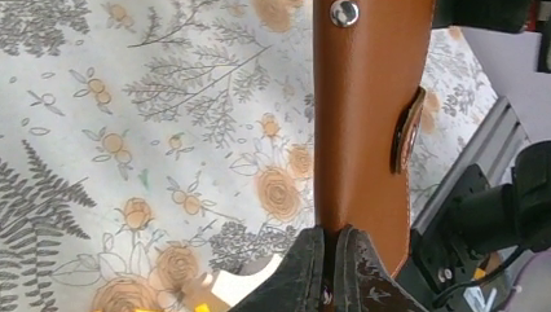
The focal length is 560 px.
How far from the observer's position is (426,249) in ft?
1.654

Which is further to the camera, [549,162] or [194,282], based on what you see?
[549,162]

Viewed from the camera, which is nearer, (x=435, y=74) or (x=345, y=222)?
(x=345, y=222)

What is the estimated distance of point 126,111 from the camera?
35.5cm

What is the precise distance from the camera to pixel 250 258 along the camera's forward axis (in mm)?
377

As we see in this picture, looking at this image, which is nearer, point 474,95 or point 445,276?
point 445,276

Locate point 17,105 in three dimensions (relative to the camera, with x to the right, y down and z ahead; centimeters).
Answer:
(-13.5, -2.6, 31.2)

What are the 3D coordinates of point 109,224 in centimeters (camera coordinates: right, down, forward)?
(-9.1, 3.8, 32.0)

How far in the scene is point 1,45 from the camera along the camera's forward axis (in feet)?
1.046

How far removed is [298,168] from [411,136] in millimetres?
279

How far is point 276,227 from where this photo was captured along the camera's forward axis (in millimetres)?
403

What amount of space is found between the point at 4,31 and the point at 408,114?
25.2 cm

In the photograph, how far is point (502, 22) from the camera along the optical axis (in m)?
0.255

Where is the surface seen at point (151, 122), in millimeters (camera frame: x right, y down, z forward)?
(-77, -21, 365)

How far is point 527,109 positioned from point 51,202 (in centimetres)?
69.8

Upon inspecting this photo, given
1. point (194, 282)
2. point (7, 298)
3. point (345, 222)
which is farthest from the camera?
point (194, 282)

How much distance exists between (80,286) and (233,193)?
0.122 meters

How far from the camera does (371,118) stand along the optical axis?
0.468 ft

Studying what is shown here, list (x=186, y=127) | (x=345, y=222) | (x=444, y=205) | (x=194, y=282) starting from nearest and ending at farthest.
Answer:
(x=345, y=222), (x=194, y=282), (x=186, y=127), (x=444, y=205)

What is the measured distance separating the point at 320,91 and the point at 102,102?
0.241 meters

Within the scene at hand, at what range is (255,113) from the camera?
1.412 feet

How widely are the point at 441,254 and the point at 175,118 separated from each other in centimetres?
29.0

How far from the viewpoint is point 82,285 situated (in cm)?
29.8
